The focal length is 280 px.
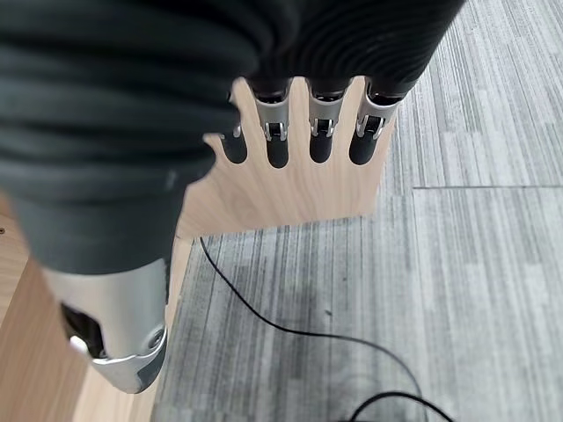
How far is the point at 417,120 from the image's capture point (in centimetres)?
68.5

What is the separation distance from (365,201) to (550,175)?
420 millimetres

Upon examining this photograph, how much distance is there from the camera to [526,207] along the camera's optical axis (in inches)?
22.17

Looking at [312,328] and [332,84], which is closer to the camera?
[332,84]

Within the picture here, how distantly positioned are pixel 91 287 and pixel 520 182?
78.4 cm

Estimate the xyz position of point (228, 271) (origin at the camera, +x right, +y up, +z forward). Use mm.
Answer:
(-86, -104, 610)

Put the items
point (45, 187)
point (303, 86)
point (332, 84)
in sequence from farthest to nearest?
point (303, 86) > point (332, 84) > point (45, 187)

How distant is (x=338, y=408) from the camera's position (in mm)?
484

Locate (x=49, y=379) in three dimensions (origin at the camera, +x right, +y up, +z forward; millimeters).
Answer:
(-398, -284, 505)

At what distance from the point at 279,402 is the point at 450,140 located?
67.4cm

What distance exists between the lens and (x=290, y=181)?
44.3cm

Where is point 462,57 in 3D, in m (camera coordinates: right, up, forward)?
(0.520, 0.445, 0.737)

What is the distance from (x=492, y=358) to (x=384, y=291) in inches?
7.86

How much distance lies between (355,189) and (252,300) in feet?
0.99

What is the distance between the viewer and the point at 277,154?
0.18 meters

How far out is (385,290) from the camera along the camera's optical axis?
0.55m

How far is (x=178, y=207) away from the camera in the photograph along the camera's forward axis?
0.07 m

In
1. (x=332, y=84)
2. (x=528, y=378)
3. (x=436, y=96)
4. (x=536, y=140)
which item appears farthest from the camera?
(x=436, y=96)

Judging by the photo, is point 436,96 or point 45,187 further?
point 436,96

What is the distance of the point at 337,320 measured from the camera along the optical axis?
1.767 feet

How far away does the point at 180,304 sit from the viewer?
0.60 m

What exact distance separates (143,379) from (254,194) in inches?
15.49
